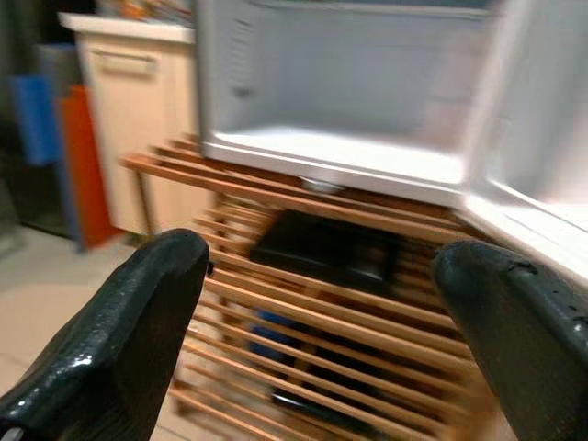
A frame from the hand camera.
> Looking at this photo, what's the depth of the point at 368,268, in centimetres? Digits only.
58.3
> Looking at this photo, what's the depth of the point at 292,425, in centimetres? Digits only.
78.4
> Looking at this photo, what's the depth of the point at 577,21, in centimetres? Digits only.
25.9
> Looking at this photo, what's the depth of the point at 302,266, in centimetres? Digits only.
61.0
> Looking at this photo, what's the depth of the point at 491,137, in centimetres? Digits only.
29.4
> Looking at this photo, what's the depth of the point at 538,23, in centimetres? Digits only.
25.8
> Is the point at 275,24 in excess of 100 cm from the lens? (Y/N)
N
